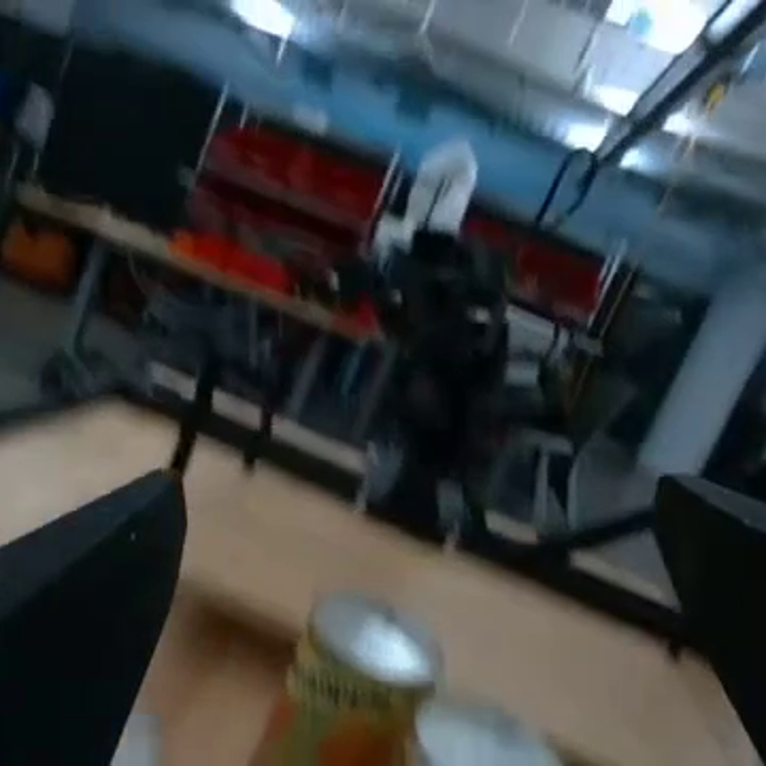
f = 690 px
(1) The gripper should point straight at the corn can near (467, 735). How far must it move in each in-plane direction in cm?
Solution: right: 3.0 cm and down: 18.1 cm
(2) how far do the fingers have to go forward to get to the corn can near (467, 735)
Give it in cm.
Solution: 12.7 cm
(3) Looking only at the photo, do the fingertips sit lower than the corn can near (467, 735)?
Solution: no
